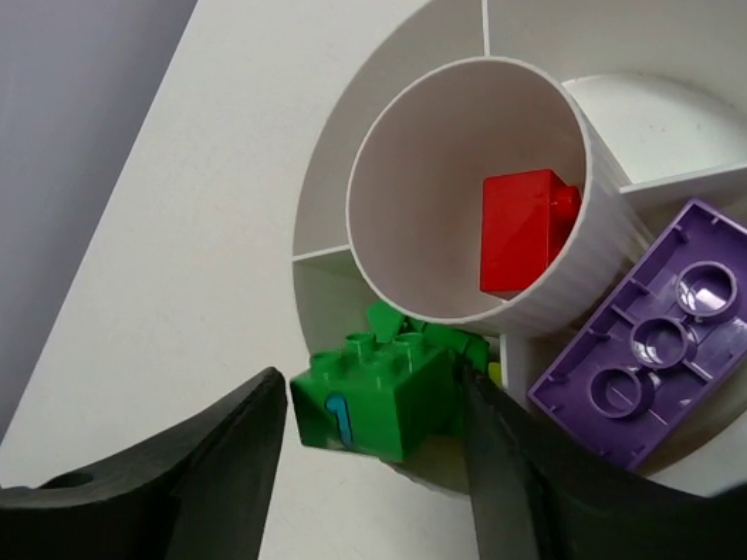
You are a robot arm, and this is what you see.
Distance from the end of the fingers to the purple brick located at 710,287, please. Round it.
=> 9 cm
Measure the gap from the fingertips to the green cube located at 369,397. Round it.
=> 2 cm
